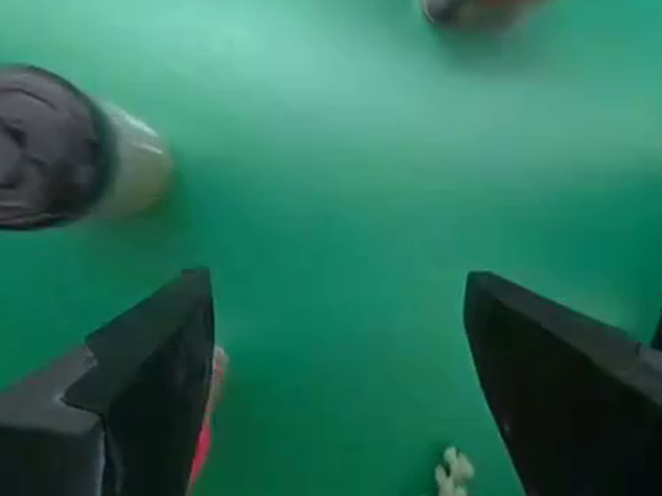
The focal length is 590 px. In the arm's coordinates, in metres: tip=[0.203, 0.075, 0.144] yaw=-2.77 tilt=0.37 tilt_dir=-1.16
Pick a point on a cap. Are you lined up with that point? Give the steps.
Cap: pixel (26, 165)
Going straight down, the gripper lands at: (318, 238)
Offset right in the picture ≈ -0.079 m
Offset up in the picture ≈ 0.026 m
Picture right, in the arm's axes = (cos(yaw), sin(yaw)) = (cos(-2.77), sin(-2.77)) = (-0.932, -0.363)
Picture up, in the arm's axes = (-sin(yaw), cos(yaw)) = (0.363, -0.932)
Move = offset right × picture right + offset up × picture up = -0.079 × (-0.932, -0.363) + 0.026 × (0.363, -0.932) = (0.083, 0.004) m
Goal = tip + move = (0.203, 0.075) + (0.083, 0.004) = (0.286, 0.079) m
Distance to move = √(0.083² + 0.004²) = 0.083 m
Lined up (within 0.02 m)? 0.083 ≥ 0.02, so no
